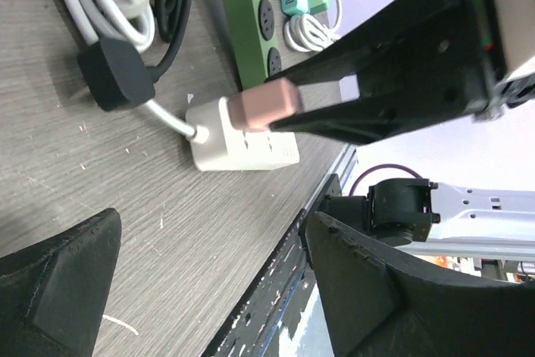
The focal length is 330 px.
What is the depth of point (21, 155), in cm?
15.9
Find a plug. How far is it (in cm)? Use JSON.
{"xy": [115, 72], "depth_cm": 15.8}
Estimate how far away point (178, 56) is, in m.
0.26
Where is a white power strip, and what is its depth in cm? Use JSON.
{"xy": [236, 150], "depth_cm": 23.8}
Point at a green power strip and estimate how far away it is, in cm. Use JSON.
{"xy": [246, 7], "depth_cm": 27.9}
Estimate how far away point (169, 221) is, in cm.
24.1
